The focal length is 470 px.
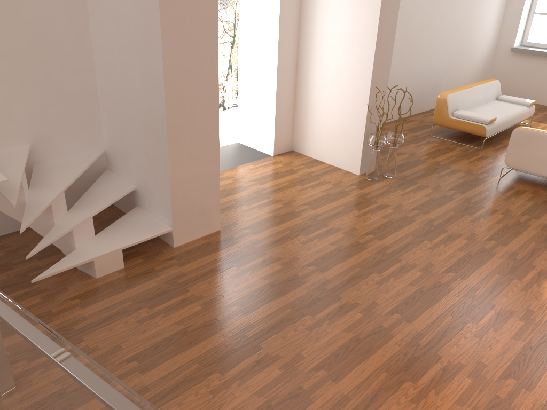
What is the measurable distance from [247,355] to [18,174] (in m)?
2.09

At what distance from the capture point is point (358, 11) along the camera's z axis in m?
5.07

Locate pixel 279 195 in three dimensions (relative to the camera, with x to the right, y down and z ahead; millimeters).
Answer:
(66, -100, 5073)

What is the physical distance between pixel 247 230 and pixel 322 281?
3.22 ft

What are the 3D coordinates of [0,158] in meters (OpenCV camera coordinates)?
(-2.12, -0.36, 3.68)

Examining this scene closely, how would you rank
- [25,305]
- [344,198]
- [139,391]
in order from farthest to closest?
[344,198]
[25,305]
[139,391]

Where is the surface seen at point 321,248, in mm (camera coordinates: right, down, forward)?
(416, 379, 4122)

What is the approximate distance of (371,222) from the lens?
4602mm

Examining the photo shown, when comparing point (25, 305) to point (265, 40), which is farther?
point (265, 40)

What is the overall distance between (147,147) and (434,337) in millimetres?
2598

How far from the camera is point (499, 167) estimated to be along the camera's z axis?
6.12m

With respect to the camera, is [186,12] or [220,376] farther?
[186,12]

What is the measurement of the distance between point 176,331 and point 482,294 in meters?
2.29

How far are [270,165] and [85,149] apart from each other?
7.40ft

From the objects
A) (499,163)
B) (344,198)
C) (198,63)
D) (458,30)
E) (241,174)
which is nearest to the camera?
(198,63)

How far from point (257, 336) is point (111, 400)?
1.50m

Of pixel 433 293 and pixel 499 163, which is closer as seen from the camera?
pixel 433 293

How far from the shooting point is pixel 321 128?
5.91m

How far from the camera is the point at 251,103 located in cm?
621

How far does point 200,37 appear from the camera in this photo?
11.5ft

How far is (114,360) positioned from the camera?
2857 millimetres

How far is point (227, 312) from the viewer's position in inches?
130

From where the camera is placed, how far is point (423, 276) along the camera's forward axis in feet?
12.5
